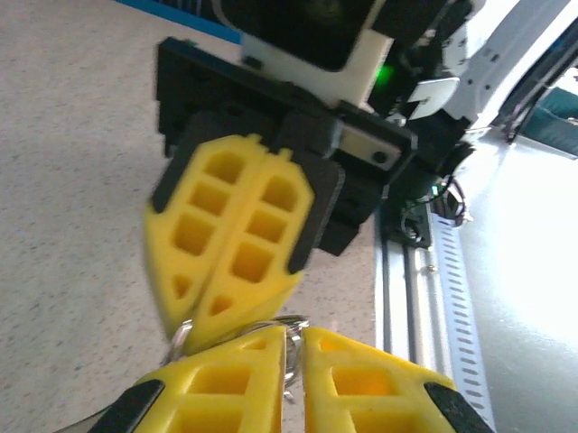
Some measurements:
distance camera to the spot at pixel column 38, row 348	28 centimeters
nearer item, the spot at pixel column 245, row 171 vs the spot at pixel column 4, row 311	the spot at pixel column 245, row 171
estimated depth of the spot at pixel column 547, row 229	56 centimeters
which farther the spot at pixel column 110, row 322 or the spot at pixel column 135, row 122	the spot at pixel column 135, row 122
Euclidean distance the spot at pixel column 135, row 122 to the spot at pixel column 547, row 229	64 centimeters
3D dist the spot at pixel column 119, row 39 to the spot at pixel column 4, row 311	45 centimeters
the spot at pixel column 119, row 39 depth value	56 centimeters
